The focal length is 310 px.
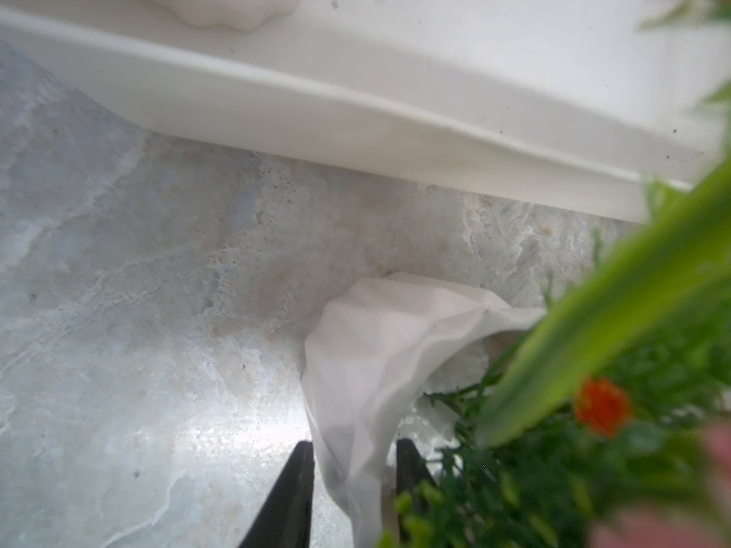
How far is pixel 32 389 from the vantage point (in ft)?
0.37

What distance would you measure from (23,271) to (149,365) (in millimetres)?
54

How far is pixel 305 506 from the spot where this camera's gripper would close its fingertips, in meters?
0.02

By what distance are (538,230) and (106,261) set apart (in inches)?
8.47

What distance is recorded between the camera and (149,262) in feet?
0.40

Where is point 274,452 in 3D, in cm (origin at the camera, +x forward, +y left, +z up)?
(14.6, 4.4, -8.1)

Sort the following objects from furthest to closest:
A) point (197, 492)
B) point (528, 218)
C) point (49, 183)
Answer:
1. point (528, 218)
2. point (197, 492)
3. point (49, 183)

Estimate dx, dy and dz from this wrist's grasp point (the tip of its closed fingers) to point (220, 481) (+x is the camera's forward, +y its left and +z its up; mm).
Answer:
(44, 64, -39)

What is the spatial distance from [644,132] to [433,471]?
0.753ft

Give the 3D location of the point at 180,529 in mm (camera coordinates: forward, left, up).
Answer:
(135, 85, -109)

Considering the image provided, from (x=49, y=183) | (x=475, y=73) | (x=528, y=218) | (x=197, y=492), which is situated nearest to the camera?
(x=49, y=183)

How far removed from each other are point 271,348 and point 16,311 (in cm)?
9.5

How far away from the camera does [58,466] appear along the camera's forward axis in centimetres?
11.8

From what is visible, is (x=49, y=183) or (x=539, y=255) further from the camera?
(x=539, y=255)

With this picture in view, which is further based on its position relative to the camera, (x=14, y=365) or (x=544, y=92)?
(x=544, y=92)

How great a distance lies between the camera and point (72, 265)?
0.375ft

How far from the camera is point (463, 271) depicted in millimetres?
170

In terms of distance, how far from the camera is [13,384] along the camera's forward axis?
111mm

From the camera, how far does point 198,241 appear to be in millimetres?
127

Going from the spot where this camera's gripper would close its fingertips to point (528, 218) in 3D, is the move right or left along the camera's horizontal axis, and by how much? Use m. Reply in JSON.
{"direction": "right", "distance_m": 0.097}

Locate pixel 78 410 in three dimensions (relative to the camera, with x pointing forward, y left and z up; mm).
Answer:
(119, 116, -52)

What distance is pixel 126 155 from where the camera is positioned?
0.12m

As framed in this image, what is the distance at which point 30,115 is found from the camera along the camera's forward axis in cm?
10.6

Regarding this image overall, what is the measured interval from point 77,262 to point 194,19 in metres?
0.10

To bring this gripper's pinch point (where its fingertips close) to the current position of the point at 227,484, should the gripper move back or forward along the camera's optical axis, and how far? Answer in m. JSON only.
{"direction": "forward", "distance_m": 0.045}

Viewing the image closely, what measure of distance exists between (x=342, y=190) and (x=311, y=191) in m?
0.01
